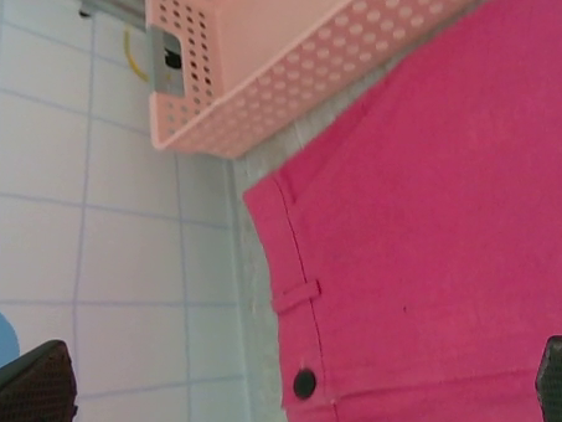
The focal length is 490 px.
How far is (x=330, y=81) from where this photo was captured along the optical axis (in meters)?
0.38

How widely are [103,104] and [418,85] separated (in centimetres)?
30.9

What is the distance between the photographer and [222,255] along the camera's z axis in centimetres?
51.8

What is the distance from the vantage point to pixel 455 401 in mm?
288

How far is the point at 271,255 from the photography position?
41.7 cm

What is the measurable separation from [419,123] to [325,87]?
0.09 m

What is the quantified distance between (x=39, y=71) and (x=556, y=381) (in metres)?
0.47

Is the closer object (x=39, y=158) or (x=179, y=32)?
(x=39, y=158)

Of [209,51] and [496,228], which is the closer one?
[496,228]

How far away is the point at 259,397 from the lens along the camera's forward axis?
16.06 inches

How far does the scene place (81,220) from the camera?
42.4 cm

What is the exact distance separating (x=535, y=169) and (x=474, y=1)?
0.415ft

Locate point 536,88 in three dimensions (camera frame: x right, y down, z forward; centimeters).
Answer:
(15.2, -7.2, 28.0)

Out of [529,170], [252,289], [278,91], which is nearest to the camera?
[529,170]

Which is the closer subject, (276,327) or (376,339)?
(376,339)

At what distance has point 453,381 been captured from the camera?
290 millimetres

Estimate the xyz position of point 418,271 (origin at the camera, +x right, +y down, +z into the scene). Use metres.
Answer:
(0.090, 0.039, 0.317)

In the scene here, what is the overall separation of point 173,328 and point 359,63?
283 mm

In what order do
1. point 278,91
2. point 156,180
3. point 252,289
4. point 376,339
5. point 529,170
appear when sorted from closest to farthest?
1. point 529,170
2. point 376,339
3. point 278,91
4. point 252,289
5. point 156,180

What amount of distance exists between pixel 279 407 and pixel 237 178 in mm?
211

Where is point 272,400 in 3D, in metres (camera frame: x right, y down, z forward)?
(-0.007, 0.153, 0.397)

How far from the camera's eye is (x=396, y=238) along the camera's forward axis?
0.33 metres

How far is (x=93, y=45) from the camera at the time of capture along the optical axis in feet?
1.63
